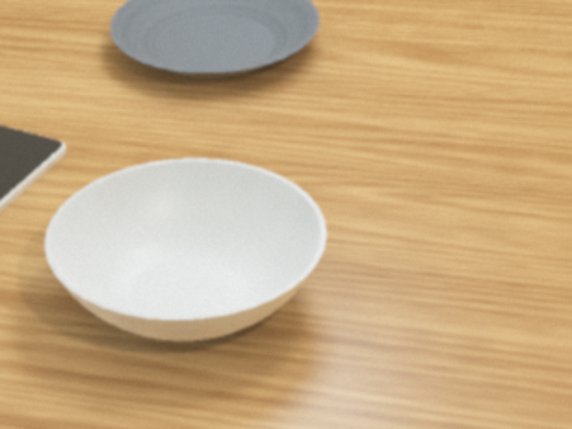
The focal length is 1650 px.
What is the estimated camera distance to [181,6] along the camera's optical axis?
4.778 ft

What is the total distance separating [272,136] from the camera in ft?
4.241

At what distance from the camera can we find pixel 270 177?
45.26 inches

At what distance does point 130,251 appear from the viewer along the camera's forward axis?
114.8cm

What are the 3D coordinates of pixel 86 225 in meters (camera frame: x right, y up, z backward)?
(-0.138, -0.008, -1.133)

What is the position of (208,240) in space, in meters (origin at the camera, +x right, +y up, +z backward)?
(-0.054, -0.018, -1.161)

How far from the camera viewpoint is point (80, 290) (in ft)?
3.560

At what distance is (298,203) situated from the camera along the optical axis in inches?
44.55

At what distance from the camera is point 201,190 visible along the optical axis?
3.833 feet

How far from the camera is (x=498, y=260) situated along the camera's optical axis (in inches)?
45.36

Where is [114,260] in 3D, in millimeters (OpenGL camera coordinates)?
(-119, -32, -1137)

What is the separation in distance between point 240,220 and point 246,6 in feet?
1.154

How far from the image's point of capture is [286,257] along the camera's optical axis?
1123mm
